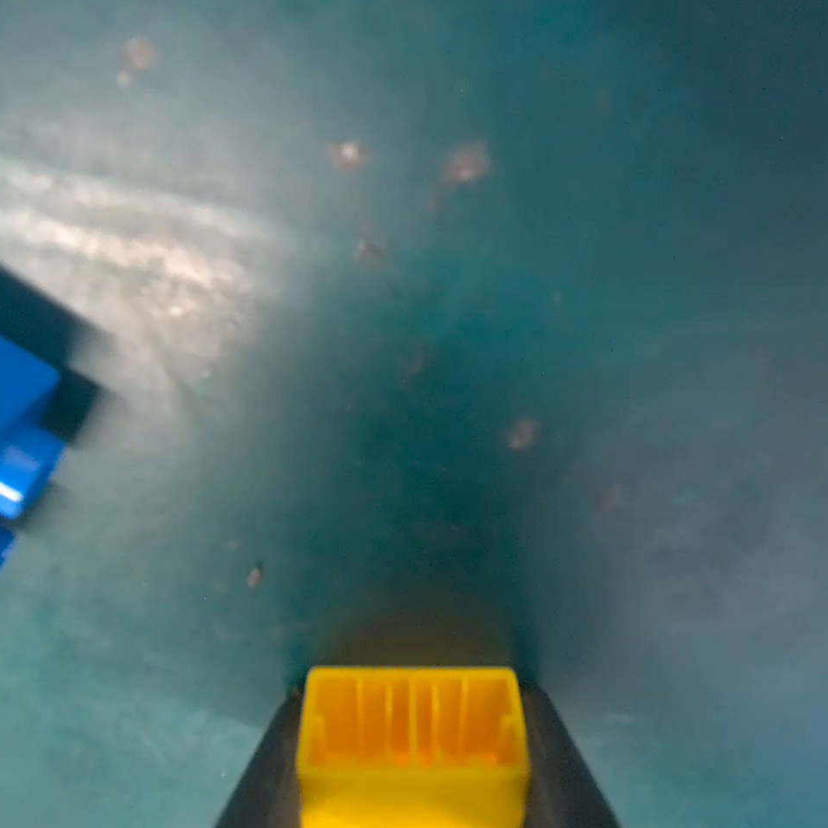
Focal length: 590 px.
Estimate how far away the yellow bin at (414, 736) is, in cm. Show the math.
Physical size ≈ 3.1 cm
Edges: (297, 763), (528, 763)
Apparent size = 528 - 297 = 231 px
Distance = focal length * physical size / apparent size = 590 * 3.1 / 231 = 7.9 cm
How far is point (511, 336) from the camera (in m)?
0.069
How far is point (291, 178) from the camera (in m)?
0.061
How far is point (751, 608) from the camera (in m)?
0.088
